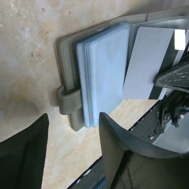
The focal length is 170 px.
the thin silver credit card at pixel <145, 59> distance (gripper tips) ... 100 millimetres.
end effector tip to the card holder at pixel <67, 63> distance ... 46 millimetres.
